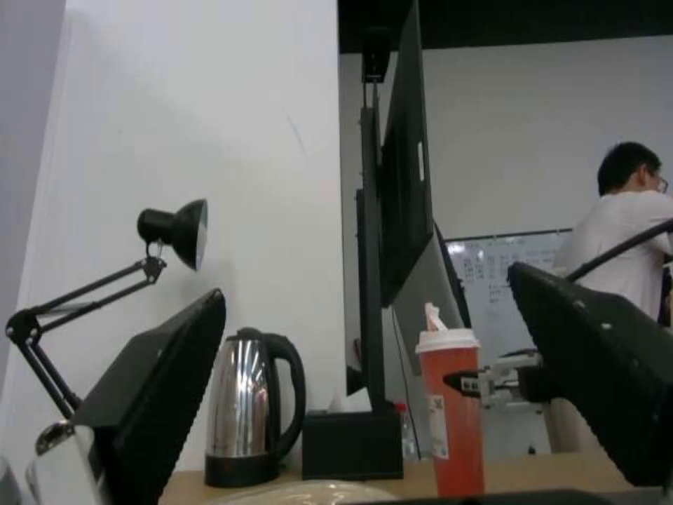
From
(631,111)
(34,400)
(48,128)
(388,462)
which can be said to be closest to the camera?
(388,462)

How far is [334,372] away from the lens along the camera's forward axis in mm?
837

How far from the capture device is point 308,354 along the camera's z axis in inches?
33.31

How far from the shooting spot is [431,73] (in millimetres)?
3148

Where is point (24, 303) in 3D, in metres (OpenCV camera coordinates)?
(-0.808, 0.093, 0.850)

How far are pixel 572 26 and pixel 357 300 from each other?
2.802 meters

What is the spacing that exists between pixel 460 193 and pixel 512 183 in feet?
1.493

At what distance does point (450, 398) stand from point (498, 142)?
9.798 ft

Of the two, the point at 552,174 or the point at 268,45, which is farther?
the point at 552,174

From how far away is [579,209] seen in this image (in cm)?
287.9

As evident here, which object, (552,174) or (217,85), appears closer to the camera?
(217,85)

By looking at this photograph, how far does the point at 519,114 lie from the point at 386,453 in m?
3.084

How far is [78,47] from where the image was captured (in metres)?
0.996

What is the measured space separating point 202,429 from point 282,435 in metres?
0.232

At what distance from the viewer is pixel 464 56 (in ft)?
10.403

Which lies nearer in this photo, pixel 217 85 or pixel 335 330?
pixel 335 330

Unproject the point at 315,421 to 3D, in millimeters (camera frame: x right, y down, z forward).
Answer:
(-51, 247, 675)

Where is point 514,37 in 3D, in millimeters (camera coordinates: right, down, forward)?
(1624, -1526, 3185)

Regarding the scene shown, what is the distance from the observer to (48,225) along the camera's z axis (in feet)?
2.935

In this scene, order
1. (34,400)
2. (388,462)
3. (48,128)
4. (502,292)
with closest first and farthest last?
(388,462) < (34,400) < (48,128) < (502,292)

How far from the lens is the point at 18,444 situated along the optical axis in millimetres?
796

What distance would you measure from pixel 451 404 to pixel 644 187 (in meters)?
1.353

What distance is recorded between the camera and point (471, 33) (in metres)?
3.188
